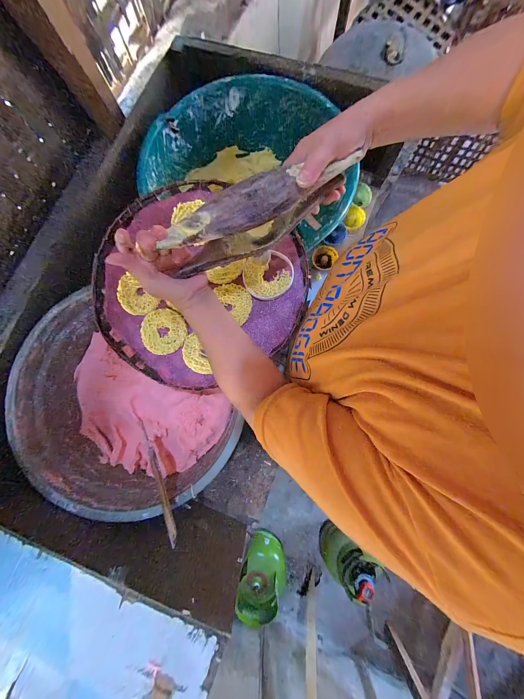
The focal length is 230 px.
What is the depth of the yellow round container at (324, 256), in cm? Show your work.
Edges: (311, 258), (337, 258)
Physical size ~ 6.7 cm
Apparent size = 337 - 311 = 26 px
Depth = focal length * physical size / apparent size = 230 * 6.7 / 26 = 59.3 cm
